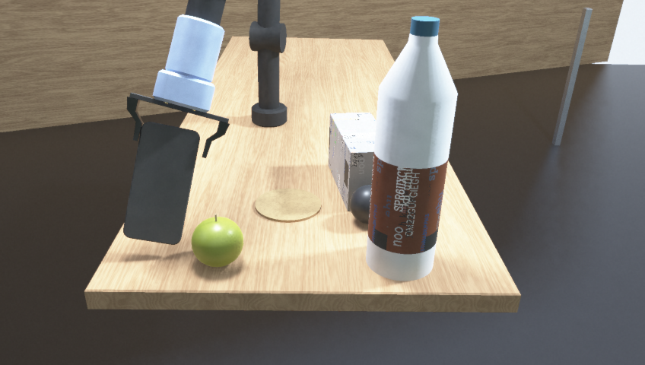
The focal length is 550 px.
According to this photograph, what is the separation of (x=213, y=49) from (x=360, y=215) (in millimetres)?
302

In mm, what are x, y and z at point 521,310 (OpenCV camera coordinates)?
(722, 465, 2009)

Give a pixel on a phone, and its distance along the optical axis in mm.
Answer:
(161, 183), 700 mm

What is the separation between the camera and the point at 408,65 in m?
0.592

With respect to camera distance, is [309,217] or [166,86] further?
[309,217]

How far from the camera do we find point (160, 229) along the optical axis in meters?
0.707

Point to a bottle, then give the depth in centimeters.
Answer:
[411,157], 61.5 centimeters

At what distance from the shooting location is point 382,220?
0.666m

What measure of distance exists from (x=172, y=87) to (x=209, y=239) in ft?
0.618

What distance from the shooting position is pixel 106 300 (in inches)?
26.15

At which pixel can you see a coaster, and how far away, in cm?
(287, 205), 84.6 cm

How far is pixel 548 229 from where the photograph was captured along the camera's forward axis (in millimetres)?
2529

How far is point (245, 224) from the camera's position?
0.800 m

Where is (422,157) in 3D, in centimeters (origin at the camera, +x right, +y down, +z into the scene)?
(11.1, -2.8, 61.5)

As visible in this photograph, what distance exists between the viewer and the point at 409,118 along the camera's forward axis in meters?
0.596

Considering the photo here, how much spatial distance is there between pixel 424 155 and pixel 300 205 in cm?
28.2

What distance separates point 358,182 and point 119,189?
2.205 metres

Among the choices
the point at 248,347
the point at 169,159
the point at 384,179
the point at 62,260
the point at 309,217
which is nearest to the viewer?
the point at 384,179

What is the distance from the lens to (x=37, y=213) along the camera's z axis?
8.295 feet

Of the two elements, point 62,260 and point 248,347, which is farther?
point 62,260
